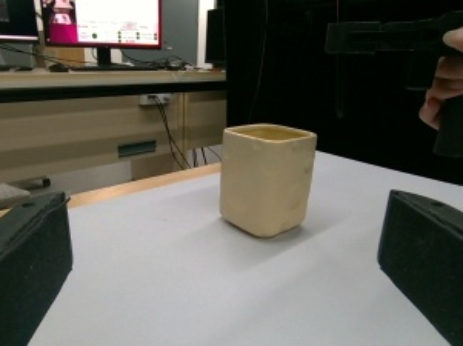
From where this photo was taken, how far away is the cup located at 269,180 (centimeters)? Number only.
33.3
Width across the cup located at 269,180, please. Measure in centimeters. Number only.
9.7
